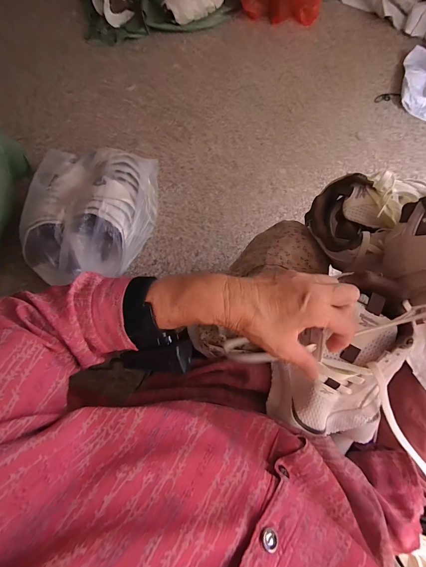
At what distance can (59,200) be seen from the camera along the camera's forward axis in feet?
2.519

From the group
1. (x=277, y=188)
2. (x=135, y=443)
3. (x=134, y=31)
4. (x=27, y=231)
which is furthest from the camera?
(x=134, y=31)

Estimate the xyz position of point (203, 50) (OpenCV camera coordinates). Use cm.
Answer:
(-4.1, -103.4, 122.4)

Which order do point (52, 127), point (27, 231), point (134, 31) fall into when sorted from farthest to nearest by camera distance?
point (134, 31) > point (52, 127) > point (27, 231)

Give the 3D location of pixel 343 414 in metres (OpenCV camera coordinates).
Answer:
(0.151, 0.152, 0.320)

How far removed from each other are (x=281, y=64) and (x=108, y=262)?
1126mm

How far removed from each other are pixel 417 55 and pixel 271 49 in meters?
0.603

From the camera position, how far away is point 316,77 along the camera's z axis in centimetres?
115.1

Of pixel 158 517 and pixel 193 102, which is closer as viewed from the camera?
pixel 158 517

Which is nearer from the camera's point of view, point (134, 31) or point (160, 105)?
point (160, 105)

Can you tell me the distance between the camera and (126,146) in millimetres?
1028

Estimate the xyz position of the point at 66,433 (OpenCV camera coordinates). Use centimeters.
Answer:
(-10.7, 11.0, 20.3)

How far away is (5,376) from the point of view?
0.206 m

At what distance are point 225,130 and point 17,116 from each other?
0.783m

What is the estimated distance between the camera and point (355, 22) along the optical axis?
49.96 inches

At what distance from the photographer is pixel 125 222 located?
77.0cm

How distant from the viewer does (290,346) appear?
25.7 centimetres

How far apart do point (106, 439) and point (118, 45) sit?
1.554 metres

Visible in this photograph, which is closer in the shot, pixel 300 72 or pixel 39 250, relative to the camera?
pixel 39 250

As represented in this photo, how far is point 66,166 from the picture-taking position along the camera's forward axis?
850mm

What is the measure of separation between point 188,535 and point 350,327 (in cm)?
20.3

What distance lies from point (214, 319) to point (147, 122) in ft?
3.575

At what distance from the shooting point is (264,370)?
353 mm
